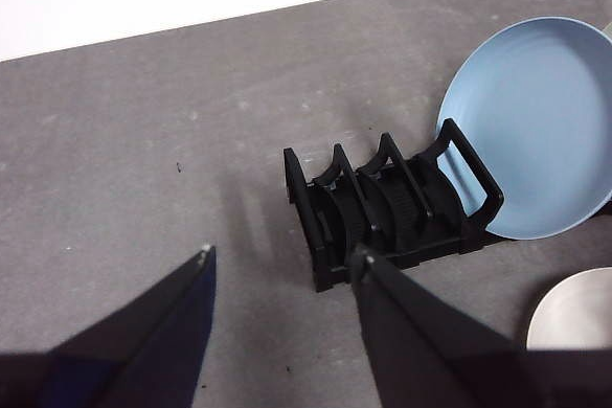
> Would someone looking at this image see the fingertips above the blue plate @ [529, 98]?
no
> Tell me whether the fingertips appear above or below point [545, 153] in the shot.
below
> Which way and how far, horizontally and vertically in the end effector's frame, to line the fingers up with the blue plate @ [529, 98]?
right by 9.3 inches and down by 1.2 inches
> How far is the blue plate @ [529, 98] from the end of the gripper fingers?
16.4 inches
